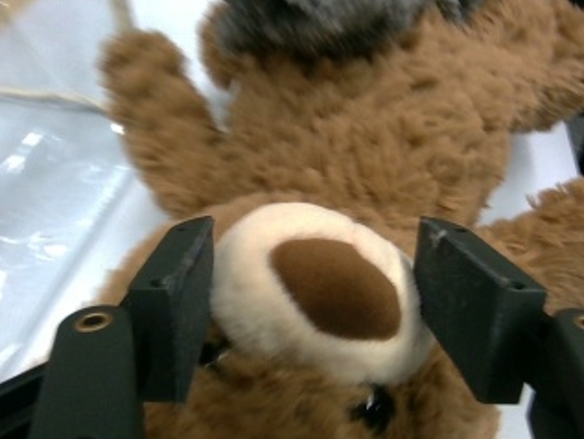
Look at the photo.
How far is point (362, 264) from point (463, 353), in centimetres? around 3.1 cm
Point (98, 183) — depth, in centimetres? around 26.4 cm
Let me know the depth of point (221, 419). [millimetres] around 91 mm
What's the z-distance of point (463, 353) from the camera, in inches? around 3.2 in
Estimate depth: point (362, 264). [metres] around 0.101 m
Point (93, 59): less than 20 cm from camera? no
